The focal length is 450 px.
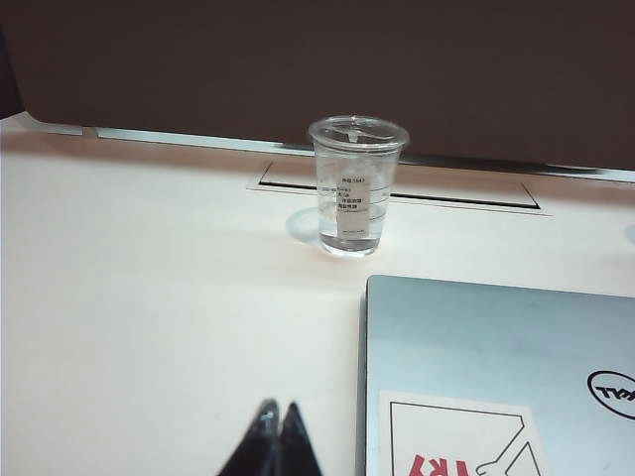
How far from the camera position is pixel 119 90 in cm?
69.6

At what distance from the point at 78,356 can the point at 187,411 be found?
99 mm

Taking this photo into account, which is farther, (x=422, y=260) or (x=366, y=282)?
(x=422, y=260)

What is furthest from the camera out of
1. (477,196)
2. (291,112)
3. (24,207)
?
(291,112)

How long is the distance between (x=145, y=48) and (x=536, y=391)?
2.150 ft

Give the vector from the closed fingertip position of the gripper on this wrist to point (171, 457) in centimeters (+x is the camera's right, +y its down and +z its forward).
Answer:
(-7.9, 8.6, 16.2)

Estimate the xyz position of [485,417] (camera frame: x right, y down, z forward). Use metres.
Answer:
(0.095, 0.107, 0.270)

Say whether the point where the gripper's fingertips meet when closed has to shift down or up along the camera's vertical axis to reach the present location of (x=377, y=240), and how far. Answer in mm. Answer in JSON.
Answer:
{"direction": "up", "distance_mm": 37}

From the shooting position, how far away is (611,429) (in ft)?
0.87

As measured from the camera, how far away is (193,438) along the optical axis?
26.8cm

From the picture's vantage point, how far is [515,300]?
0.37 meters

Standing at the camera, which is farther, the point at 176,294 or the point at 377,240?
the point at 377,240

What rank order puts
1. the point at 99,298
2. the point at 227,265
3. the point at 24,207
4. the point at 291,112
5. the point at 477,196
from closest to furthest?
the point at 99,298 < the point at 227,265 < the point at 24,207 < the point at 477,196 < the point at 291,112

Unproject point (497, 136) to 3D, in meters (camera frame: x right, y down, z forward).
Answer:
(0.254, -0.152, 0.668)

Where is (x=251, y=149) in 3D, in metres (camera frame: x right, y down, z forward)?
(-0.122, -0.148, 0.740)

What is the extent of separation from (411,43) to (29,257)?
520 millimetres

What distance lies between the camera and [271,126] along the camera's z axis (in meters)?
0.70

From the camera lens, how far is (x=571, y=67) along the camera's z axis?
606 millimetres

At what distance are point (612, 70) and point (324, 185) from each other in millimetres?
454

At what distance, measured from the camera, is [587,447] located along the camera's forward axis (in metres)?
0.26

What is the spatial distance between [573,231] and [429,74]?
11.14 inches

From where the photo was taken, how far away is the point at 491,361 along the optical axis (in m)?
0.31

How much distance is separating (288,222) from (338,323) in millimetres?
187

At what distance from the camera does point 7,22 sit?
65.5 cm

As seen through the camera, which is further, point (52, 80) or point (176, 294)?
point (52, 80)

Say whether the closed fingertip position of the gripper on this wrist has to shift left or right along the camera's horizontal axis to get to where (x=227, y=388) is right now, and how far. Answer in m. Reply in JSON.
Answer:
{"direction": "left", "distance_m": 0.057}

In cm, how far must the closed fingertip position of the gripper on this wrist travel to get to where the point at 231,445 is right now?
19.5
